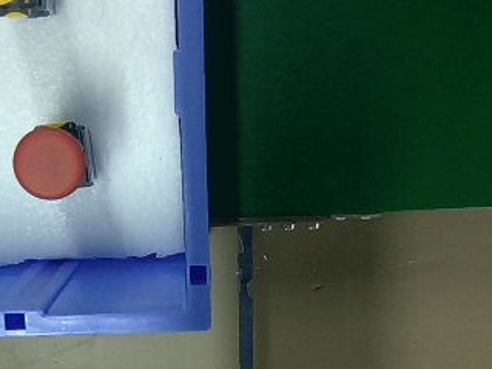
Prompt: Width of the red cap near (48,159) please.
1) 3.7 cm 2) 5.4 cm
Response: 1)

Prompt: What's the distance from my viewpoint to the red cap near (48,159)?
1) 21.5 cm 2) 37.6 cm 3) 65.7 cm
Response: 2)

